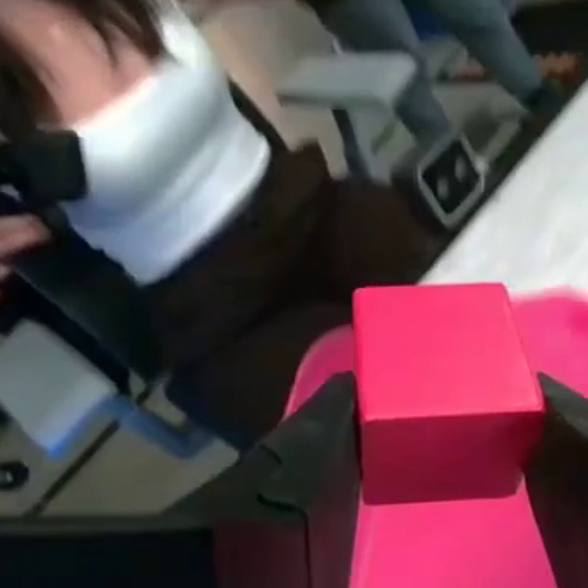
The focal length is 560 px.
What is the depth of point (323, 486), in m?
0.068
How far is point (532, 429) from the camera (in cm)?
9.1
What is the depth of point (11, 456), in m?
1.706
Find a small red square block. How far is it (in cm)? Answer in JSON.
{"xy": [450, 391], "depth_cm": 9.1}
